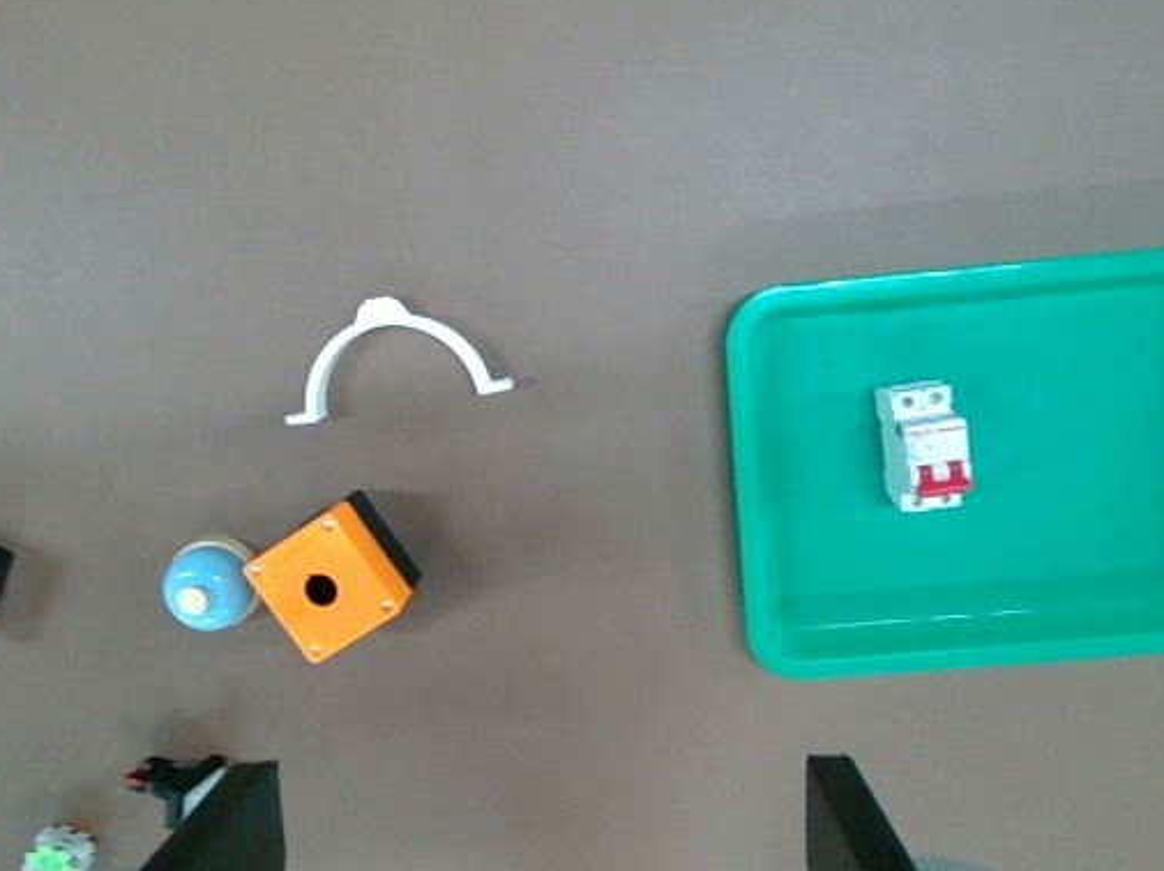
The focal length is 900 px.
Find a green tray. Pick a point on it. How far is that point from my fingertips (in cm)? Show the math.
Where the fingertips would meet: at (543, 775), depth ≈ 16.4 cm
Green tray: at (1112, 376), depth ≈ 57.3 cm
Forward = object depth − fingertip depth = 57.3 − 16.4 = 40.9 cm
Right of the fingertips ≈ 34.0 cm
Down from the fingertips ≈ -10.8 cm
Total distance = √(forward² + right² + down²) = √(40.9² + 34.0² + (-10.8)²) = 54.3 cm
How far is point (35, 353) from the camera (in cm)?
60.5
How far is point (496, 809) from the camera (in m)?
0.664
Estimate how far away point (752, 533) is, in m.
0.582
